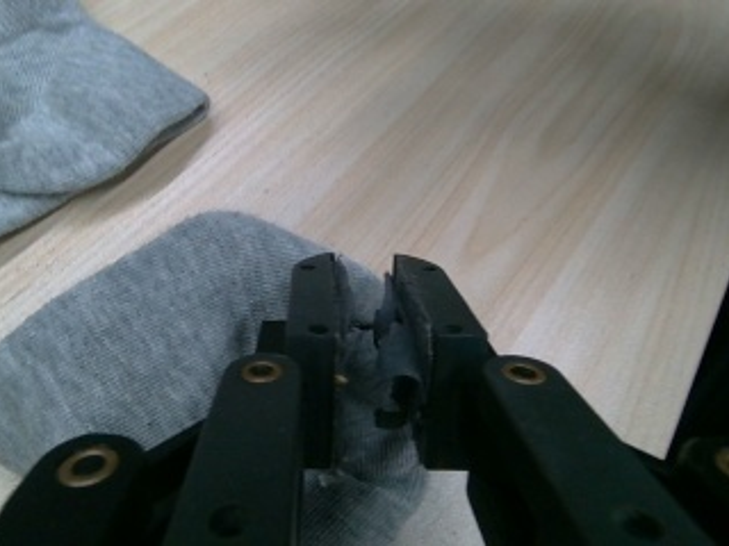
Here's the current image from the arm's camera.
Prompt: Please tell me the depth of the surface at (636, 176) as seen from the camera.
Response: about 16.8 cm

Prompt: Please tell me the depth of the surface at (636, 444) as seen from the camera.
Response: about 12.6 cm

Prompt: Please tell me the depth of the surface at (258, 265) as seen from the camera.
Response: about 10.6 cm

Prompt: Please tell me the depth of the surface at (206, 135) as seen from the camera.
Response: about 14.2 cm

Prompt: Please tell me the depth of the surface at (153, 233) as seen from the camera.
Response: about 12.5 cm

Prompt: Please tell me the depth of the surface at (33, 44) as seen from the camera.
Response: about 13.0 cm

